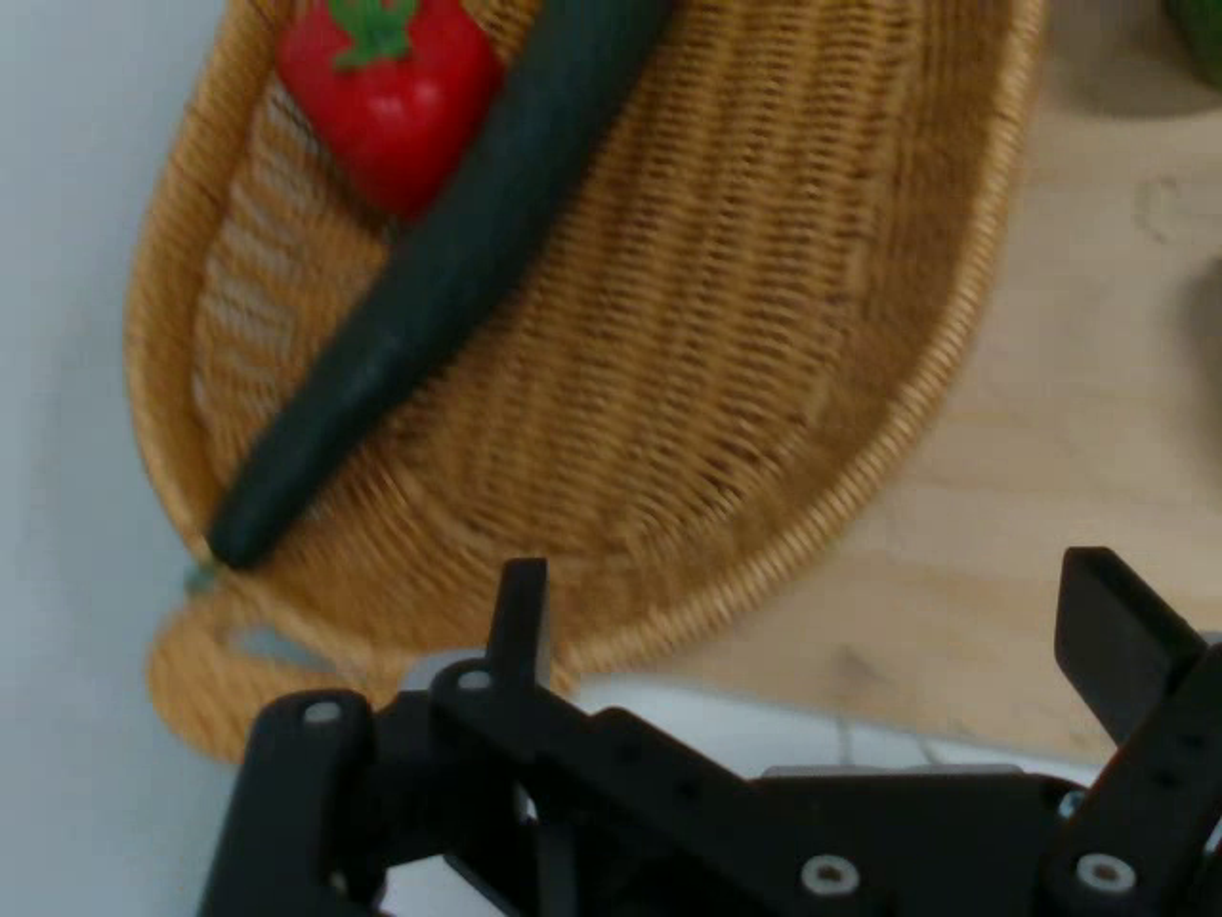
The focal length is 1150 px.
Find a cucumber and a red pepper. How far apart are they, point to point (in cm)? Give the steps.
Cucumber: at (455, 262), depth ~ 35.9 cm
Red pepper: at (392, 81), depth ~ 37.4 cm
Difference across the image ~ 6.4 cm
Depth difference = 37.4 - 35.9 = 1.5 cm
Distance = sqrt(difference across the image**2 + depth difference**2) = sqrt(6.4**2 + 1.5**2) = 6.6 cm
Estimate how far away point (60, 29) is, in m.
0.497
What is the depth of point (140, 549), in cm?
43.1
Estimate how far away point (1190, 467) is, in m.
0.310
